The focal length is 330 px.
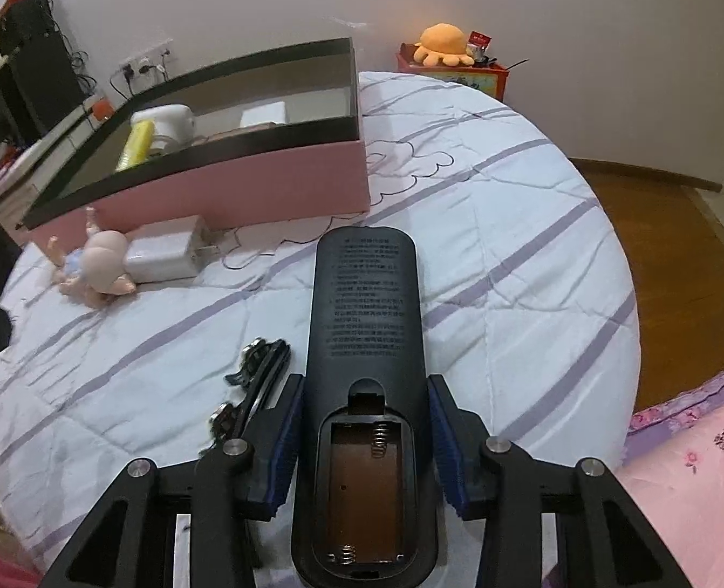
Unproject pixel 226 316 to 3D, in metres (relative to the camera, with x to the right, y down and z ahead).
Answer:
(-0.066, 0.011, 0.153)

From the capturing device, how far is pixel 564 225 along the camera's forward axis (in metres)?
0.168

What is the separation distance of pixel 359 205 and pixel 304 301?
0.220 ft

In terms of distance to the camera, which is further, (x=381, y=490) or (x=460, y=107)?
(x=460, y=107)

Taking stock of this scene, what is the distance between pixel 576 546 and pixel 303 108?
1.160 ft

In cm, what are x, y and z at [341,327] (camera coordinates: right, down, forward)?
(-0.8, 1.2, 12.1)

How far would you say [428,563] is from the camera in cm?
7.0

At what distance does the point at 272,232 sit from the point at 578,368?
0.172 m

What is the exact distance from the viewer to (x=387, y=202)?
19.0cm

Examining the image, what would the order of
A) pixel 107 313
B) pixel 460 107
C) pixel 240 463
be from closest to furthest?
pixel 240 463 < pixel 107 313 < pixel 460 107

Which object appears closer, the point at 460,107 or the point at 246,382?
the point at 246,382

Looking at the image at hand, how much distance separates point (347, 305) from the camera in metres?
0.127

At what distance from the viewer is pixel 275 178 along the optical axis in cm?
16.8

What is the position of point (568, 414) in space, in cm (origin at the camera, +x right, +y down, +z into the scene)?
(8.1, 4.7, 10.7)

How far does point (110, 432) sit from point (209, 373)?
65 millimetres

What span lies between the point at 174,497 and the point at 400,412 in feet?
0.233

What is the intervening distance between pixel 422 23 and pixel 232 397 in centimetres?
122.8

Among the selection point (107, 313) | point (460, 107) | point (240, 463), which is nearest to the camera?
point (240, 463)

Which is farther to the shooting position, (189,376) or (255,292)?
(255,292)

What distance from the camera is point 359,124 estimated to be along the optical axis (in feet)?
0.495

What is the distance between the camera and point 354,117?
0.145 metres

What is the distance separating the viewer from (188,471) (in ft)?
0.223

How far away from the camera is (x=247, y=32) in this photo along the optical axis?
0.820 m
